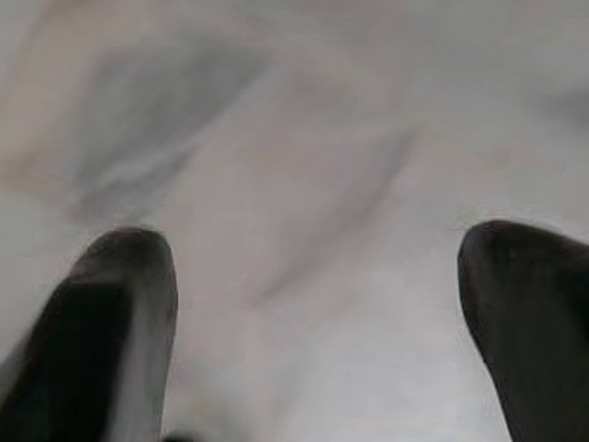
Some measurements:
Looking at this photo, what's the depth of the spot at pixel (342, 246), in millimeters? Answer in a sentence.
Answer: I'd say 677 mm.
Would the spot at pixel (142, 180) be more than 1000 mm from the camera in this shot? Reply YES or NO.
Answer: NO
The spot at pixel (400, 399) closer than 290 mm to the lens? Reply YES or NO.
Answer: NO
